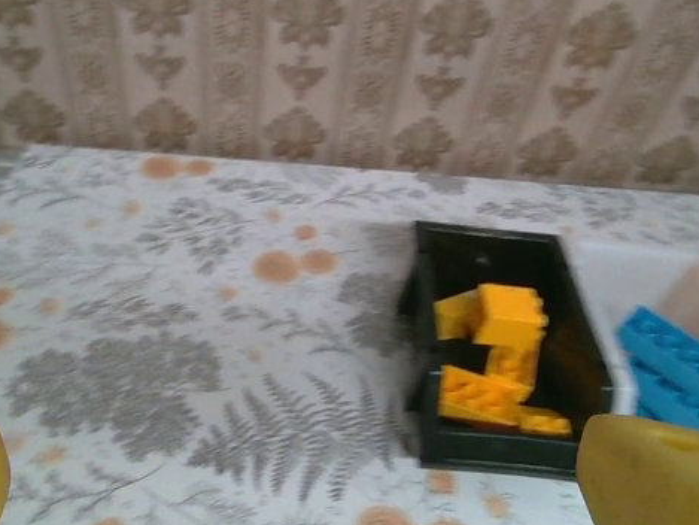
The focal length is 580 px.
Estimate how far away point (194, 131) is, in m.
0.636
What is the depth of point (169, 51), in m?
0.571
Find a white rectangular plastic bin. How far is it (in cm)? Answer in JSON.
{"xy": [622, 276], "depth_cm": 48.3}
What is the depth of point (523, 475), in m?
0.380
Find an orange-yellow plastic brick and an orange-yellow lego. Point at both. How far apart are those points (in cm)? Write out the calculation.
Orange-yellow plastic brick: at (541, 421), depth ≈ 40.0 cm
Orange-yellow lego: at (511, 319), depth ≈ 40.9 cm
Difference across the image ≈ 7.1 cm
Depth difference = 40.9 - 40.0 = 0.9 cm
Straight-line distance = sqrt(difference across the image^2 + depth difference^2) = sqrt(7.1^2 + 0.9^2) = 7.2 cm
